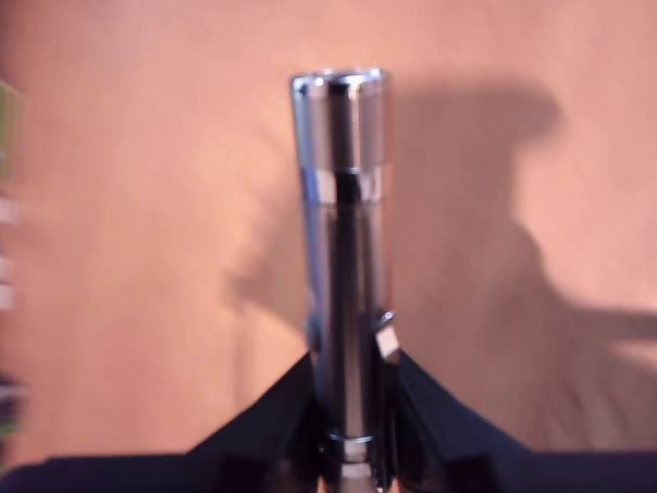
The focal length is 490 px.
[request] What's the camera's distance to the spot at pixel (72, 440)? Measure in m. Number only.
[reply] 0.303
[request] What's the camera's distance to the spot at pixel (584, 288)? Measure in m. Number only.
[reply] 0.180
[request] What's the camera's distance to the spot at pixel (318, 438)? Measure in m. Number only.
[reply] 0.105
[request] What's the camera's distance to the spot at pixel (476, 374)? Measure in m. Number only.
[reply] 0.199
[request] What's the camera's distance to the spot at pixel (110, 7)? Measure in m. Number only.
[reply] 0.260
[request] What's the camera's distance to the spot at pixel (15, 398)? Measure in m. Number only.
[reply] 0.322
